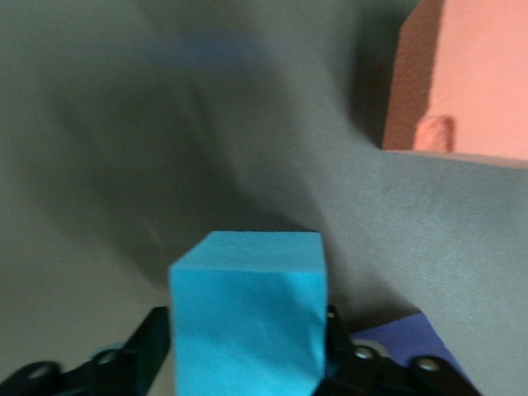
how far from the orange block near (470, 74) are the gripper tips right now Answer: I estimate 14.0 centimetres.
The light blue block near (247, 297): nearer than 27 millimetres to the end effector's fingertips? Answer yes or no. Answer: No.
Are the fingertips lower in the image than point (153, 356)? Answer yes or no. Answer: No.
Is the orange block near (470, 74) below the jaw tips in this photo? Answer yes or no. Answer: No.
